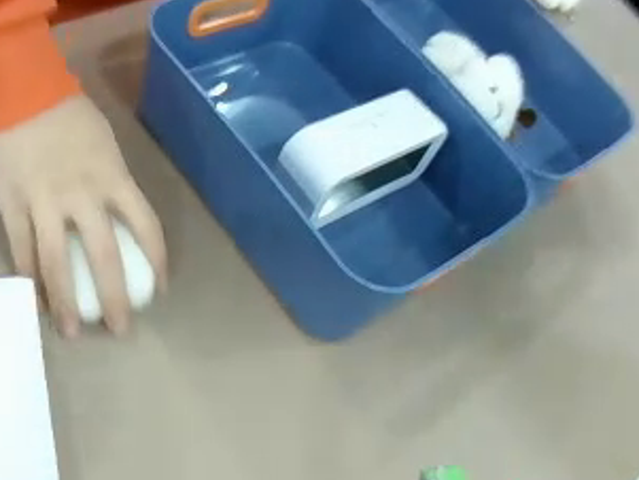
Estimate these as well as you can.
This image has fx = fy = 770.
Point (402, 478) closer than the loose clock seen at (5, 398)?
no
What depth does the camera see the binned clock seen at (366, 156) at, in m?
It's 0.548m away.
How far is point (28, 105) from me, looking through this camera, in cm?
43.9cm.
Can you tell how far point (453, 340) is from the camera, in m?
Its depth is about 0.597m.
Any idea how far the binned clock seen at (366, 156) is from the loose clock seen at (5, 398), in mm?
About 299mm.
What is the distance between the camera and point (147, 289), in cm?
47.3cm from the camera.
